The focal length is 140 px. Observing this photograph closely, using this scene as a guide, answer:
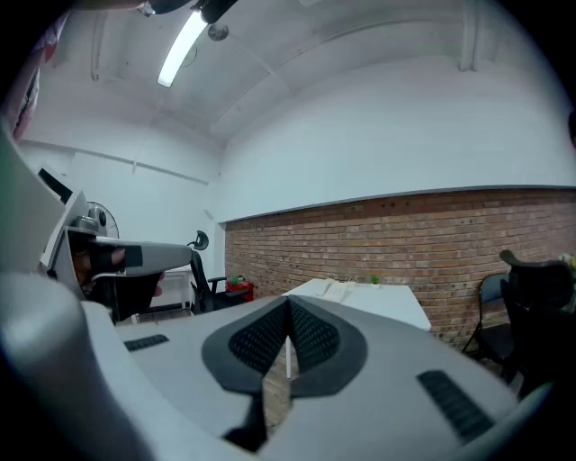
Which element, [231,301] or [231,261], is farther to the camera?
[231,261]

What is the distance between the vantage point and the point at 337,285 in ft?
2.637

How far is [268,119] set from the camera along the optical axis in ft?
5.380

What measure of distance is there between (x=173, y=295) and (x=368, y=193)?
107.01 inches

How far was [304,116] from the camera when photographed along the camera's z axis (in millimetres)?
1270

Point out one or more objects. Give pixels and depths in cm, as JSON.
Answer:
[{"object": "table", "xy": [386, 302], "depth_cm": 58.5}, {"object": "telephone", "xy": [342, 289], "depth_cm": 75.3}]

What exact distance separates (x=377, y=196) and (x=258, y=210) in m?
1.195

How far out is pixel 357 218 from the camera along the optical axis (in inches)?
41.09

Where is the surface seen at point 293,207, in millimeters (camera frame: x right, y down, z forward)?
(55, -203, 1259)

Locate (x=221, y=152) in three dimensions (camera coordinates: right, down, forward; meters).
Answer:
(-1.307, -1.518, 2.330)

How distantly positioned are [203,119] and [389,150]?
9.050 ft

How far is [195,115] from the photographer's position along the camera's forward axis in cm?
164.9

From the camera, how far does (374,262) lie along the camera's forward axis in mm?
931

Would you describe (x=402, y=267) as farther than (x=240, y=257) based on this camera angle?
No

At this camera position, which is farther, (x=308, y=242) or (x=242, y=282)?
(x=242, y=282)

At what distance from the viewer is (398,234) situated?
85.1 cm

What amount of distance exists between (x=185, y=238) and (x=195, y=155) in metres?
1.431

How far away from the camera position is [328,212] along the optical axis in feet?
3.936
